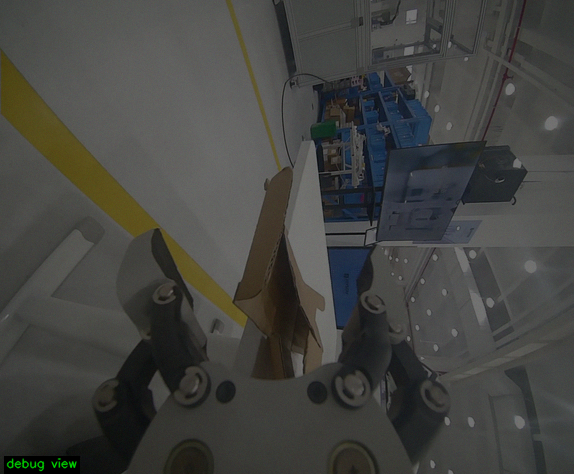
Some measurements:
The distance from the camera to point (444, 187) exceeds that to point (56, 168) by 1.58 m.
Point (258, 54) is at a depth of 1.68 m.
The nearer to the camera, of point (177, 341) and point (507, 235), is point (177, 341).
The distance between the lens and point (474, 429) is 3.90 m.
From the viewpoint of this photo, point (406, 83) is 4.69 m away.
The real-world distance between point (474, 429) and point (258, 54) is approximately 7.25 m.
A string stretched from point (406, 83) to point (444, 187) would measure 4.26 m.
